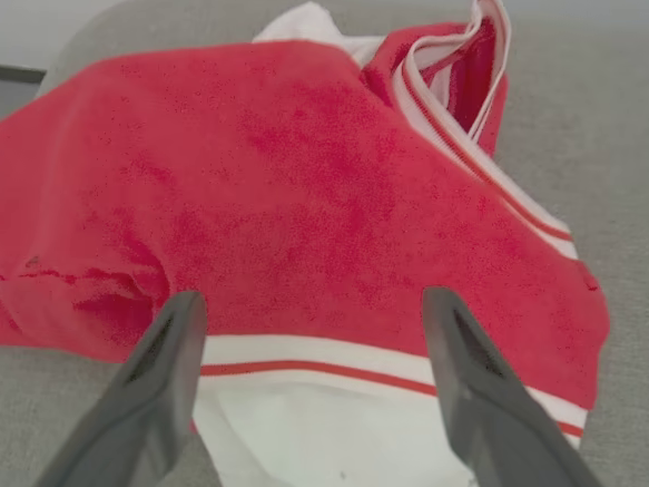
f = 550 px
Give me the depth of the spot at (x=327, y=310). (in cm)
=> around 19.2cm
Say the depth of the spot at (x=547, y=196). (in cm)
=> around 25.1cm
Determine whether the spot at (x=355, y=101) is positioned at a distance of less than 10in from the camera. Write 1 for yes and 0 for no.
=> 1
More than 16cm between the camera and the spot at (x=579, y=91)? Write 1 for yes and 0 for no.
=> 1
